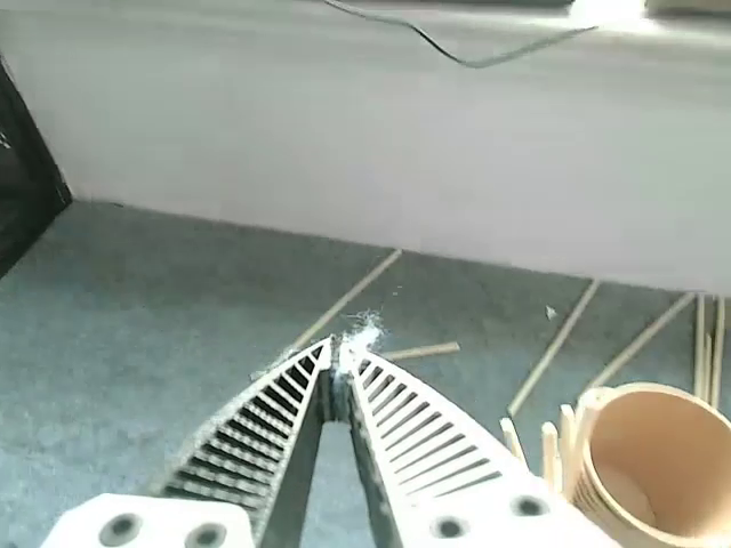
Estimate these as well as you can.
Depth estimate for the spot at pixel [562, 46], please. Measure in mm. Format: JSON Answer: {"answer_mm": 394}
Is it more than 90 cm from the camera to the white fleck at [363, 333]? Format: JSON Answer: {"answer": false}
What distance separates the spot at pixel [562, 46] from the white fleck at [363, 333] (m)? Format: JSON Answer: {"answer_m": 0.297}
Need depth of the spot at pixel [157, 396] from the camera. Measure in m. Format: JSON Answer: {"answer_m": 0.471}
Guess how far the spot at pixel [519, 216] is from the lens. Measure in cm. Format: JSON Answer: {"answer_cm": 53.5}
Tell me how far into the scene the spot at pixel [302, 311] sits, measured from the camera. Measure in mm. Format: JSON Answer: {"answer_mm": 542}
